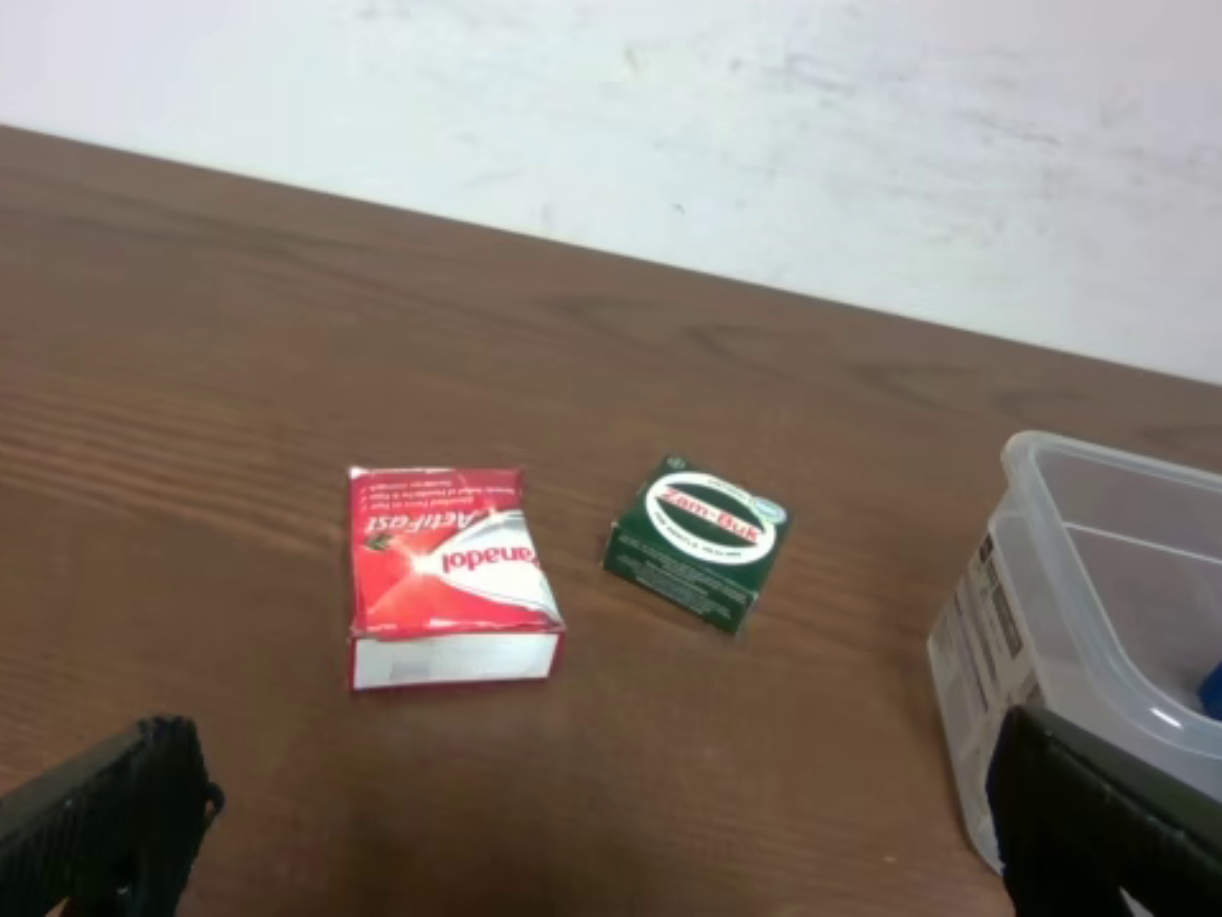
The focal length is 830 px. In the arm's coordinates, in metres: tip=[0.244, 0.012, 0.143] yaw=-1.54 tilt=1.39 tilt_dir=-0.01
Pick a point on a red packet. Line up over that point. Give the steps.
Red packet: pixel (456, 620)
Where the gripper would land: below the image
Gap right in the image ≈ -0.014 m
Gap up in the image ≈ 0.126 m
Image right, in the arm's axes = (cos(yaw), sin(yaw)) = (cos(-1.54), sin(-1.54)) = (0.031, -1.000)
Image up, in the arm's axes = (-sin(yaw), cos(yaw)) = (1.000, 0.031)
Move = gap right · image right + gap up · image up = -0.014 · (0.031, -1.000) + 0.126 · (1.000, 0.031) = (0.126, 0.018) m
Goal = tip + move = (0.244, 0.012) + (0.126, 0.018) = (0.370, 0.030) m
Length of the move = √(0.126² + 0.018²) = 0.127 m
Lined up to begin with (within 0.02 m)? 0.127 ≥ 0.02, so no
